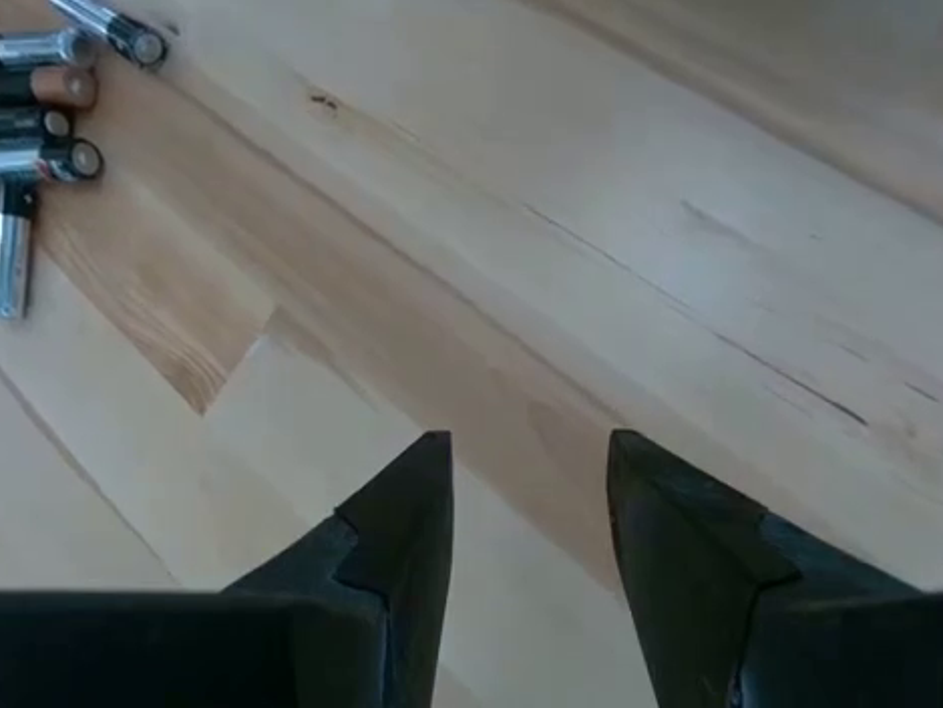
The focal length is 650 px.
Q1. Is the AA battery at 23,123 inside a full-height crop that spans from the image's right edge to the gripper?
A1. no

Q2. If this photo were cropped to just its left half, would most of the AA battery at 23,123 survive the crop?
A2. yes

